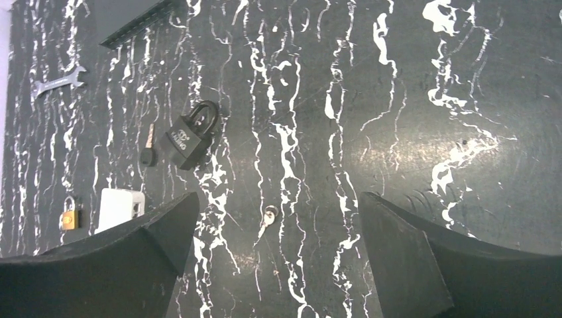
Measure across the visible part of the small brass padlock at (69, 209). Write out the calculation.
Actual size ≈ 6.2 cm
Opposite edges: (69, 195), (69, 229)
Apparent size = 229 - 195 = 34 px
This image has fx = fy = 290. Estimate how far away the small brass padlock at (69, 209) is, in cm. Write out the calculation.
Depth = focal length · actual size / apparent size = 290 · 6.2 / 34 = 52.9 cm
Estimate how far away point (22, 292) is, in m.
0.05
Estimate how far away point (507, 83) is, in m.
0.23
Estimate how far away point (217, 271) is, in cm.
35.3
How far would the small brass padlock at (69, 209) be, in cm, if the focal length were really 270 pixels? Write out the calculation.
Depth = focal length · actual size / apparent size = 270 · 6.2 / 34 = 49.2 cm
